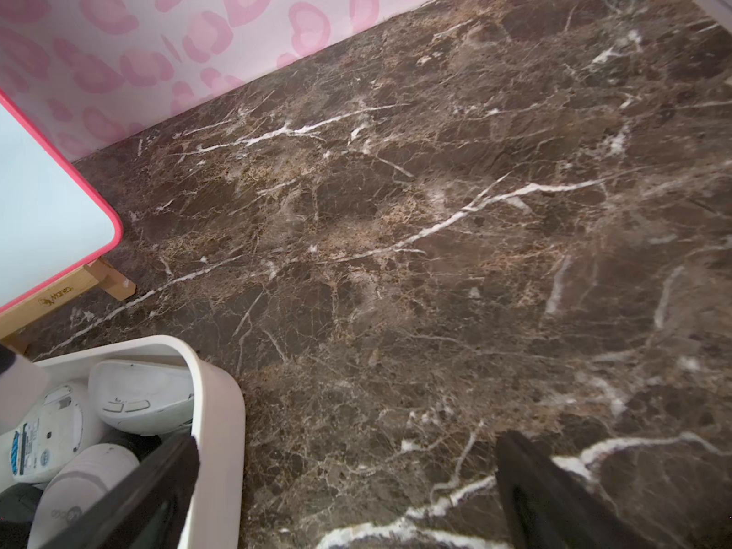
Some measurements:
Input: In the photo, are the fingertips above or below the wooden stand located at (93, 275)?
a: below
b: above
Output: a
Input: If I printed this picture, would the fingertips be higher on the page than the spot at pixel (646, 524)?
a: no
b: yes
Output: b
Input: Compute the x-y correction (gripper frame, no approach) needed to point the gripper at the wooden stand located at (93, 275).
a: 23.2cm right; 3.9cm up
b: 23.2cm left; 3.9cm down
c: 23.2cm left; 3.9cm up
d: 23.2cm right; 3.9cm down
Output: b
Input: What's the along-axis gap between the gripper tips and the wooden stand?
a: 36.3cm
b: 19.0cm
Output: b
